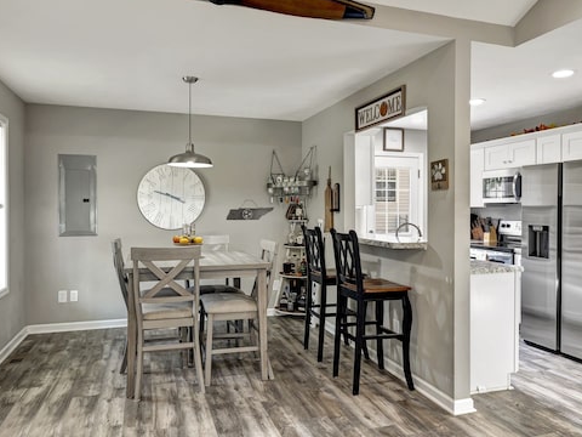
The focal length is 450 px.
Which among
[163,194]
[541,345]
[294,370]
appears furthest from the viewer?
[163,194]

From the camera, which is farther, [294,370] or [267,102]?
[267,102]

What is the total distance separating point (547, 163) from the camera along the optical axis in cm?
427

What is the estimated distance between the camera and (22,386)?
3.22 meters

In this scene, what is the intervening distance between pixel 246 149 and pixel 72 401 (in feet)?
10.6

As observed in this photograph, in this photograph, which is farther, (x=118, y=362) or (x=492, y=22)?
(x=118, y=362)

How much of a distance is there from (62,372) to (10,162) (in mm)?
1933

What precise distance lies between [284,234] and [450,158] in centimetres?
287

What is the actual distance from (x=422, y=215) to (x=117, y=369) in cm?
403

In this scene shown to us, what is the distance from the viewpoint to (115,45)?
296 centimetres

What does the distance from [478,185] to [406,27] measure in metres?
3.13

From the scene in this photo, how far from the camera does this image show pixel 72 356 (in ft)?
12.7

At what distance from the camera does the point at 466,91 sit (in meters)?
2.89

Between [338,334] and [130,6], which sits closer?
[130,6]

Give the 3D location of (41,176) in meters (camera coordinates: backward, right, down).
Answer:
(-4.58, -2.56, -0.43)

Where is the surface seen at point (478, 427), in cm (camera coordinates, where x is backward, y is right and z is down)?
(-270, 110, 123)

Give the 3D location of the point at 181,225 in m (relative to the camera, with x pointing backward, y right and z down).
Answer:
(-5.06, -1.24, 0.07)

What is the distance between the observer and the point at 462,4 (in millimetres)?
2748

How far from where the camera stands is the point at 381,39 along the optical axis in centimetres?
288

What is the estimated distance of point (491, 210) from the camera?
5744mm

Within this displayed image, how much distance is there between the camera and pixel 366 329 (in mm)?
4063

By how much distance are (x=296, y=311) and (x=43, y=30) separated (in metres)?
3.67

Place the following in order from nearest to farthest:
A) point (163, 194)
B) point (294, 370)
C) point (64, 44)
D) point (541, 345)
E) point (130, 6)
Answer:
point (130, 6) < point (64, 44) < point (294, 370) < point (541, 345) < point (163, 194)
